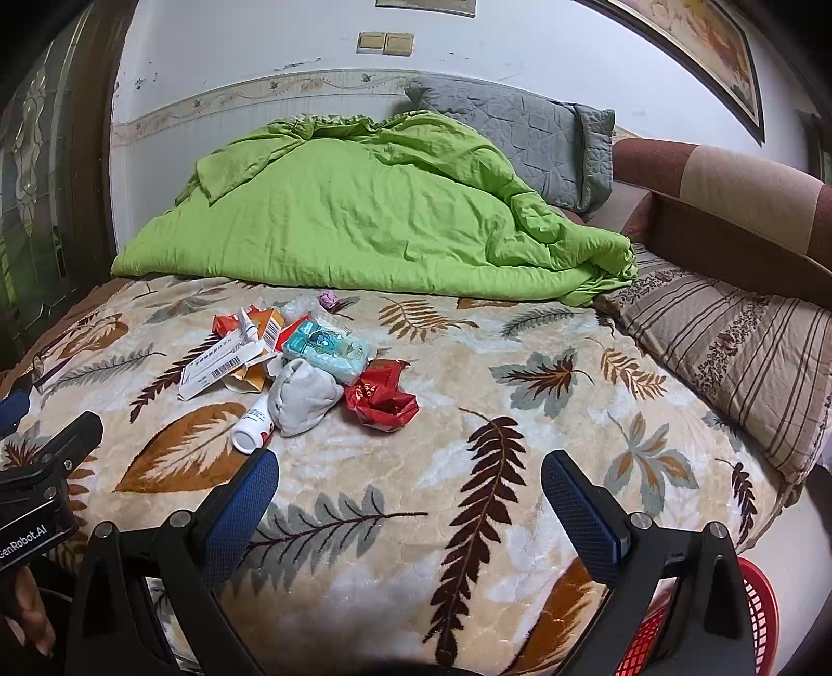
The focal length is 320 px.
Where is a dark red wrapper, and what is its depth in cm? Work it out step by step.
Pixel: (385, 409)
Opposite edges: (347, 404), (401, 391)
Span in the image = sqrt((401 - 347)^2 + (404 - 391)^2) = 56 px
Physical span: about 5.1 cm
Depth = focal length * physical span / span in the image = 320 * 5.1 / 56 = 29.1 cm
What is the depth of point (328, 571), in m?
0.17
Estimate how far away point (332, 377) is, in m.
0.28
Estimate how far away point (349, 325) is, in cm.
46.0
